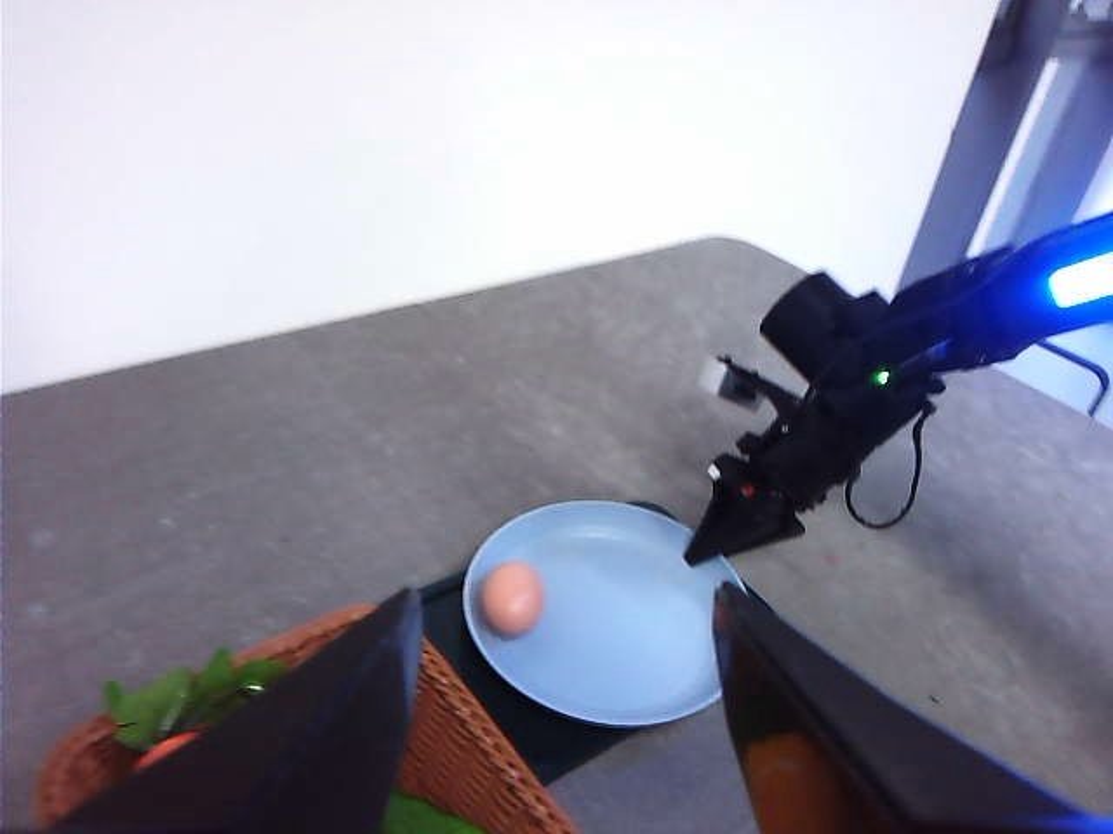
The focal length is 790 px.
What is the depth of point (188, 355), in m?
0.775
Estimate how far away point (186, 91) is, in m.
0.657
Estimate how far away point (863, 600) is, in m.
0.627
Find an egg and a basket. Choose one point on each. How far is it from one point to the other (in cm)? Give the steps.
Egg: pixel (510, 596), depth ≈ 53.4 cm
Basket: pixel (444, 747), depth ≈ 43.1 cm
Difference across the image ≈ 6.4 cm
Depth difference = 53.4 − 43.1 = 10.3 cm
Total distance = √(difference across the image² + depth difference²) = √(6.4² + 10.3²) = 12.1 cm
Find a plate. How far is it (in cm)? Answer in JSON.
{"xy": [626, 624], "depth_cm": 56.5}
